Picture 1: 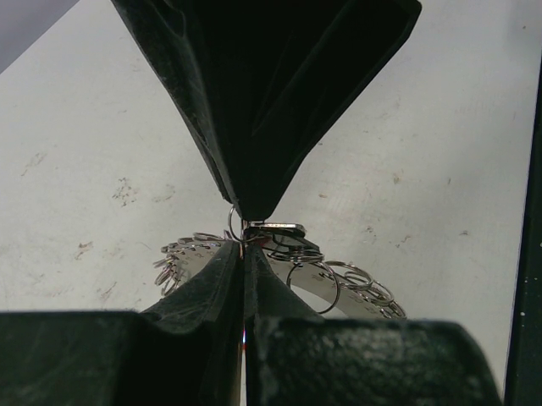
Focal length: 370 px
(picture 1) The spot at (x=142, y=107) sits 0.44m from the camera.
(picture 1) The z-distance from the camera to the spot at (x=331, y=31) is 0.09m.
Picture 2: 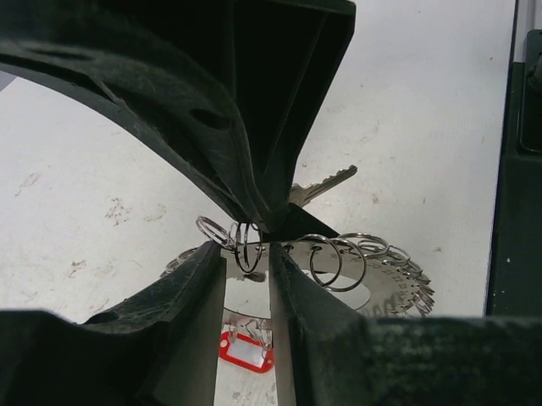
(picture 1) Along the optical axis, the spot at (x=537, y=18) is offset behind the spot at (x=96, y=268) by 0.08m.
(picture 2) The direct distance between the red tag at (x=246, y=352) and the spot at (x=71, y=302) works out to 0.17m.
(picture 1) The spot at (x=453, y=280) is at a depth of 0.27m.
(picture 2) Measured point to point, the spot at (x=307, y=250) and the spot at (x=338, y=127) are 0.29m apart.
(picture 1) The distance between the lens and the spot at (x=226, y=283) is 0.10m.
